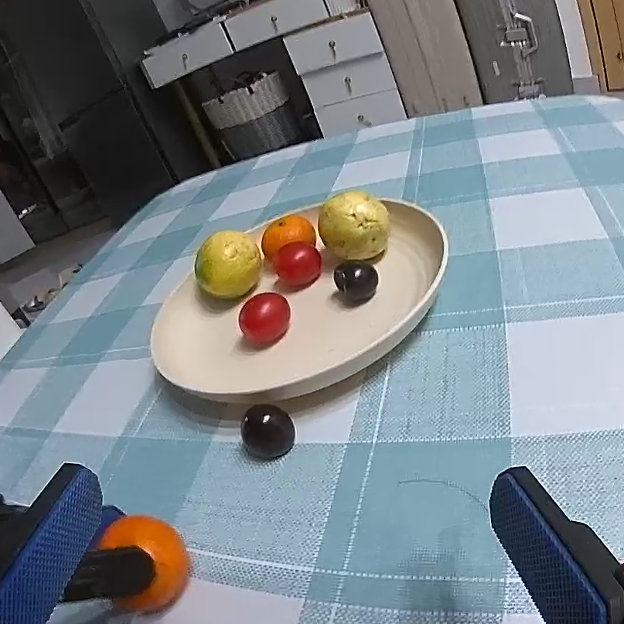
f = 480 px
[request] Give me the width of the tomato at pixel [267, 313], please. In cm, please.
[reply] Approximately 3.0 cm.
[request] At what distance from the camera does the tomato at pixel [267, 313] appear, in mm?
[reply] Maybe 272 mm.
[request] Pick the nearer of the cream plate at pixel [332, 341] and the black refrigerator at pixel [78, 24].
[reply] That's the cream plate.
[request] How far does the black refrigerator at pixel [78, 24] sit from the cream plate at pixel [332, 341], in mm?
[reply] I get 2119 mm.
